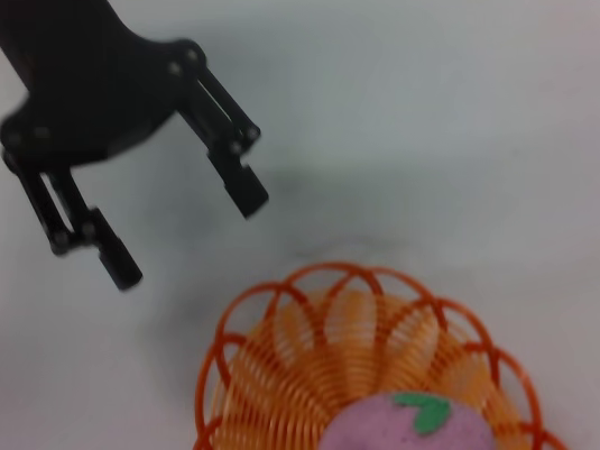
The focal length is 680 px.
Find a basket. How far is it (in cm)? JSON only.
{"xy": [330, 348], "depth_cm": 28.0}
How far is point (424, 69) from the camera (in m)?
0.392
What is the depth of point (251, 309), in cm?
31.3
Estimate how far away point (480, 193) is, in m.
0.336
